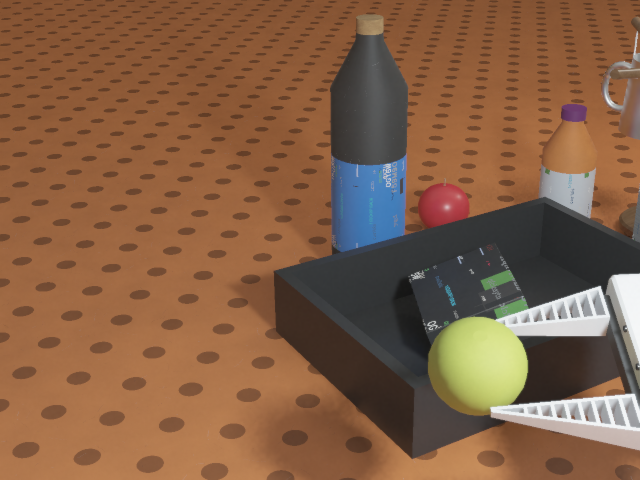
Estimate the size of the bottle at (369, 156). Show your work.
Actual size: about 26.1 cm
Endpoints: (369, 14), (369, 244)
Size in the image = 244 - 14 = 230 px
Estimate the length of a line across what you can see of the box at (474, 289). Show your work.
Actual size: about 10.2 cm
Endpoints: (419, 310), (512, 275)
Size in the image = sqrt((512 - 419)^2 + (310 - 275)^2) = 99 px
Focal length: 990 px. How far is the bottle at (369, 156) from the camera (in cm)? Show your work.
Depth = focal length * actual size / size in the image = 990 * 26.1 / 230 = 112.3 cm
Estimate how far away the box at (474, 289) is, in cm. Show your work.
Depth = focal length * actual size / size in the image = 990 * 10.2 / 99 = 102.0 cm
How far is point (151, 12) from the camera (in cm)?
251.8
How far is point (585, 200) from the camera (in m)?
1.222
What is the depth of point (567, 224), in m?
1.182
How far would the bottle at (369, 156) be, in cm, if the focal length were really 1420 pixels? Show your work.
Depth = focal length * actual size / size in the image = 1420 * 26.1 / 230 = 161.1 cm
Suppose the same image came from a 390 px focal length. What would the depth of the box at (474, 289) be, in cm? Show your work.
Depth = focal length * actual size / size in the image = 390 * 10.2 / 99 = 40.2 cm
